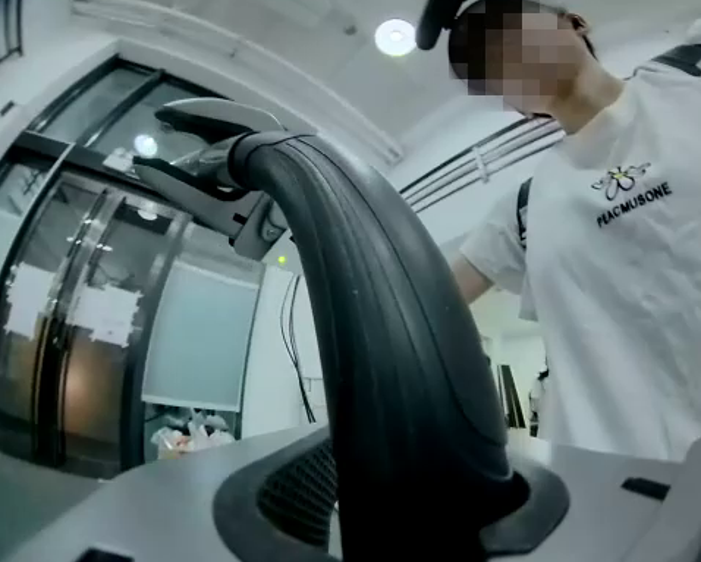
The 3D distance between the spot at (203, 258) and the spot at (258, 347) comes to one hundred nine centimetres.
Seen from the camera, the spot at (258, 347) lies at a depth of two hundred sixteen centimetres.
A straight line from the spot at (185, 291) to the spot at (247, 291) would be sixty-three centimetres long.
